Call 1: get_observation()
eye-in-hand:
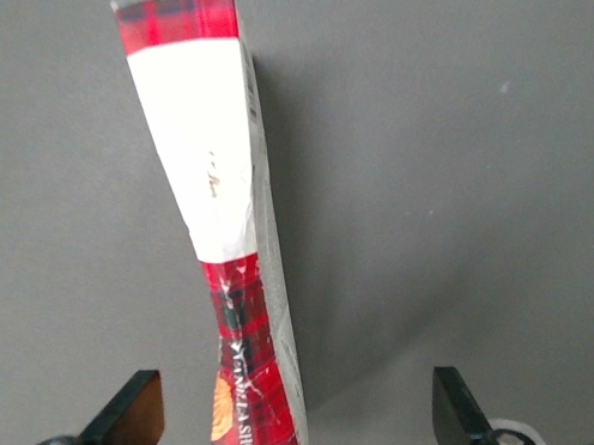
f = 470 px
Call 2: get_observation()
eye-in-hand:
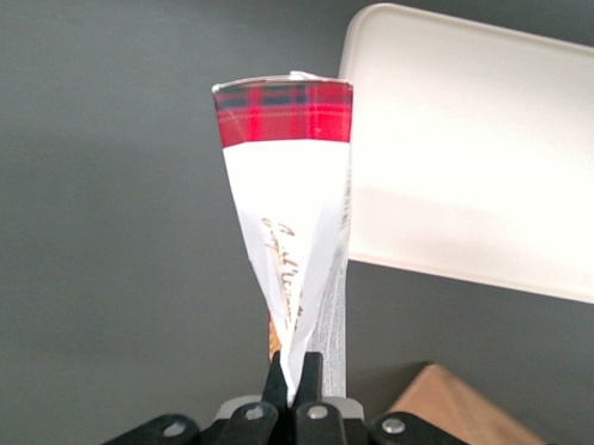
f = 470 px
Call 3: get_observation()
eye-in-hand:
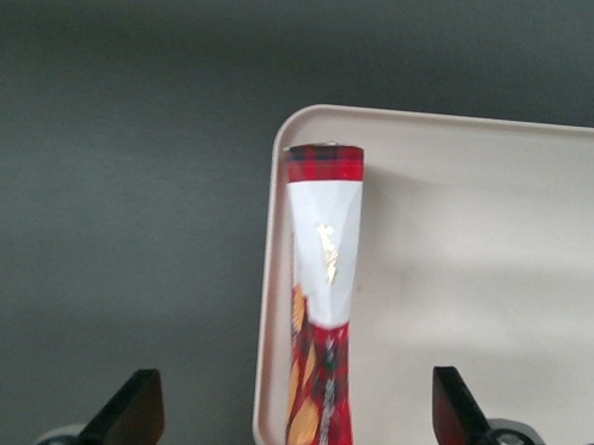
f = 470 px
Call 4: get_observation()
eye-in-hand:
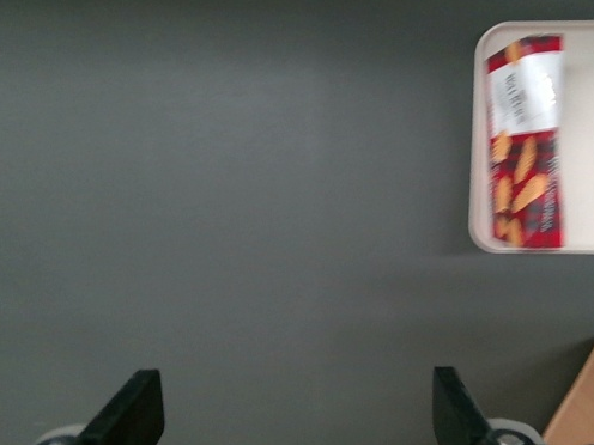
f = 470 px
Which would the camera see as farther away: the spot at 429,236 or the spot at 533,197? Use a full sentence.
Of the spot at 429,236 and the spot at 533,197, the one sitting further away is the spot at 429,236.
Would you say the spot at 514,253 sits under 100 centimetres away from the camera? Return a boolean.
True
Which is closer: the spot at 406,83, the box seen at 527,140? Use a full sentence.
In the depth comparison of the spot at 406,83 and the box seen at 527,140, the closer one is the box seen at 527,140.
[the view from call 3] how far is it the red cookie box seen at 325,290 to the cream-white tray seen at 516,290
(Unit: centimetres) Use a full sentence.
distance from the red cookie box seen at 325,290 to the cream-white tray seen at 516,290 is roughly 17.5 centimetres
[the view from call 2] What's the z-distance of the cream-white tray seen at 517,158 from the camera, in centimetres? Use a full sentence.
The camera sees the cream-white tray seen at 517,158 at a depth of 48.5 centimetres.
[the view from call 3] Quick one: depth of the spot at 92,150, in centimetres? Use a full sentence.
The spot at 92,150 is at a depth of 34.8 centimetres.
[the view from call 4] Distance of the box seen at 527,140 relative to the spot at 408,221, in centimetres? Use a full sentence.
The actual distance between the spot at 408,221 and the box seen at 527,140 is close to 16.5 centimetres.
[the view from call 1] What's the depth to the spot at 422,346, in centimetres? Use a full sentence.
The distance from the camera to the spot at 422,346 is 27.8 centimetres.
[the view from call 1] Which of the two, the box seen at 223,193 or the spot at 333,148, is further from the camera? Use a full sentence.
For the box seen at 223,193 versus the spot at 333,148, the deeper object is the spot at 333,148.
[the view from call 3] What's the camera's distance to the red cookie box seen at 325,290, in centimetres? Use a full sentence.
The picture puts the red cookie box seen at 325,290 at a depth of 23.3 centimetres.
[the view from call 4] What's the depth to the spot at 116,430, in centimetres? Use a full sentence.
As far as I can tell, the spot at 116,430 is 12.0 centimetres from the camera.
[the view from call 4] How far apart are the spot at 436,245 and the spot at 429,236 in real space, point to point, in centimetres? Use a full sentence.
The spot at 436,245 and the spot at 429,236 are 1.5 centimetres apart.
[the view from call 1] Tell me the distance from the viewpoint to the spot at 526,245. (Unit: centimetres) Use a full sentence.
Relative to the camera, the spot at 526,245 sits at a depth of 27.1 centimetres.
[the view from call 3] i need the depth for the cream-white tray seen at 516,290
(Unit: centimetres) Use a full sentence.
The distance from the camera to the cream-white tray seen at 516,290 is 32.8 centimetres.
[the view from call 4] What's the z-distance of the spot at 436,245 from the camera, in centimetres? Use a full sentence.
The range from the camera to the spot at 436,245 is 56.0 centimetres.
